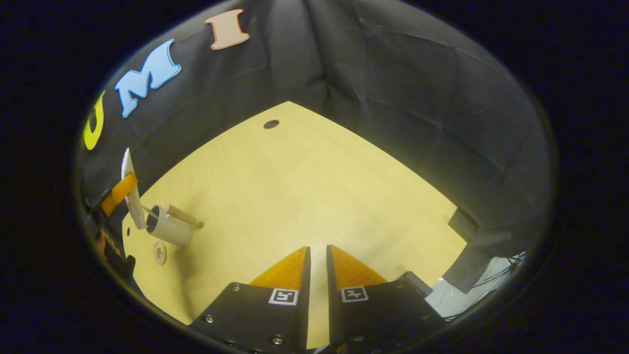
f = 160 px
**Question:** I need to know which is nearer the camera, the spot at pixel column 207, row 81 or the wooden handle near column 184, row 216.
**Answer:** wooden handle near column 184, row 216

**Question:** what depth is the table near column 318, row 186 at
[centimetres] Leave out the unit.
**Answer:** 30.0

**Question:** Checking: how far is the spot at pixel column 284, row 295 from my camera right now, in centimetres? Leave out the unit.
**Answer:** 6.2

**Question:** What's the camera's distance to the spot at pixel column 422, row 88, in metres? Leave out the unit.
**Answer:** 0.299

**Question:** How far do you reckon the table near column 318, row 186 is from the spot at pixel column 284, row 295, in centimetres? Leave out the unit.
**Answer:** 24.5

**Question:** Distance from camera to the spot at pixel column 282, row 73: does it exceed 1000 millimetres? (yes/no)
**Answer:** No

